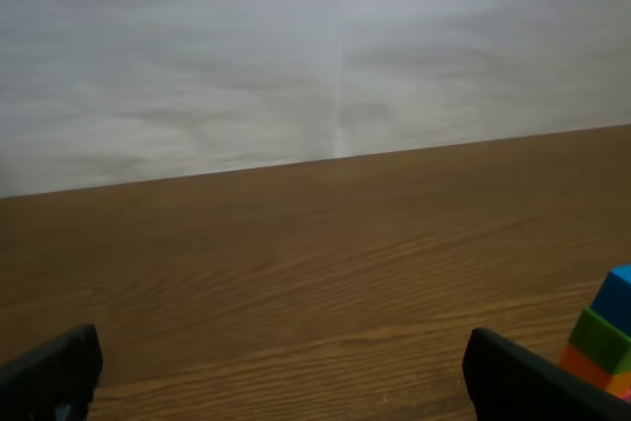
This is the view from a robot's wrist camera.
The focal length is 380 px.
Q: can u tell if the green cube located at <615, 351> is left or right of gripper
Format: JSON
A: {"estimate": "right"}
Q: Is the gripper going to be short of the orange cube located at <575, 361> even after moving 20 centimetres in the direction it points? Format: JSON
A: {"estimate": false}
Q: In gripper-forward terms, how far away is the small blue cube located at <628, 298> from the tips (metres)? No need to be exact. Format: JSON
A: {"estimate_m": 0.10}
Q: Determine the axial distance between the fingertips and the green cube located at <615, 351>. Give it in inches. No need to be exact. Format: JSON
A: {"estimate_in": 4}
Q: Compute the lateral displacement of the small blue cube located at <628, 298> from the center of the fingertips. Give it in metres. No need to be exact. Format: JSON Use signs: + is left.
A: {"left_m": -0.18}
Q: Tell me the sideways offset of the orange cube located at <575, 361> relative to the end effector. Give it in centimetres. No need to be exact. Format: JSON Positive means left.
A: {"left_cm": -18}
